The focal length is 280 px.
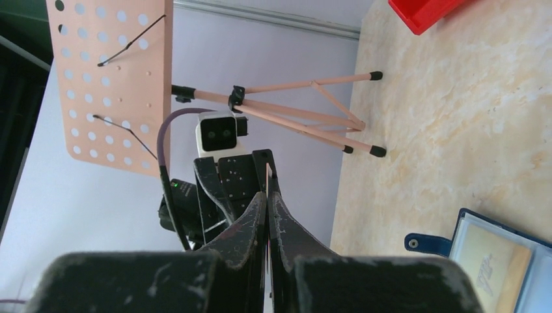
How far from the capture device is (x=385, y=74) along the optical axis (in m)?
0.592

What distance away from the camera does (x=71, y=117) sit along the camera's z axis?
61.6 cm

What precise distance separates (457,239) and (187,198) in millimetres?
302

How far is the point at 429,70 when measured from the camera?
1.365 feet

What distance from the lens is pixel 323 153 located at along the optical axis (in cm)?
85.4

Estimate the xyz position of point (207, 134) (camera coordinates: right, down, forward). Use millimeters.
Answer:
(-78, -27, 320)

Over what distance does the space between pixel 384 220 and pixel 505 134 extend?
256mm

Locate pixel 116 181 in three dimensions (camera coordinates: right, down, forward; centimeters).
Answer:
(-47.2, 6.8, 82.5)

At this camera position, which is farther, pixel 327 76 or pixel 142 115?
pixel 327 76

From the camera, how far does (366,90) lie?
0.699m

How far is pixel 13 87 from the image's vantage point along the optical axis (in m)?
2.172

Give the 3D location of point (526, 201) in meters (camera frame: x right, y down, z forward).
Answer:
(0.205, 0.035, 0.228)

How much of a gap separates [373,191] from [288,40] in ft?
1.873

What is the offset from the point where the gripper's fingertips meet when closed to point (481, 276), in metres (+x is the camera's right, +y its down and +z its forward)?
(0.182, 0.081, 0.092)

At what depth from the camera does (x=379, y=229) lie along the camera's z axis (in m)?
0.489

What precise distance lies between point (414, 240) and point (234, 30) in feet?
2.666

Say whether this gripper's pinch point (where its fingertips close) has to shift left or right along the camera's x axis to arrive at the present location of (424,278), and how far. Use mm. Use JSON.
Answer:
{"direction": "right", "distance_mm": 21}

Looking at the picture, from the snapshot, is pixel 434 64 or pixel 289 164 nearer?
pixel 434 64

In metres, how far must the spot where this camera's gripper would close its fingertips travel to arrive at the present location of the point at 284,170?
0.699

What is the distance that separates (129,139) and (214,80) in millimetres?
356

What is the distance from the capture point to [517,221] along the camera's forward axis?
0.232 metres

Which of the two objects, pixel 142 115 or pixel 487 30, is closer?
pixel 487 30

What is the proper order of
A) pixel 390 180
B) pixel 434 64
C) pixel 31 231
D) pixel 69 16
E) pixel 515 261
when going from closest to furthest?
pixel 515 261 < pixel 434 64 < pixel 390 180 < pixel 69 16 < pixel 31 231

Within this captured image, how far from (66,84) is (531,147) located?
763 mm

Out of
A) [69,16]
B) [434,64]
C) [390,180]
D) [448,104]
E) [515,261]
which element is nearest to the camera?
[515,261]

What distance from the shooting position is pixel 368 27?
2.563 ft

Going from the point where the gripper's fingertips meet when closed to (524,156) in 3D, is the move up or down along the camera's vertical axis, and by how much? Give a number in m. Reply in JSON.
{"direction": "up", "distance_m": 0.022}
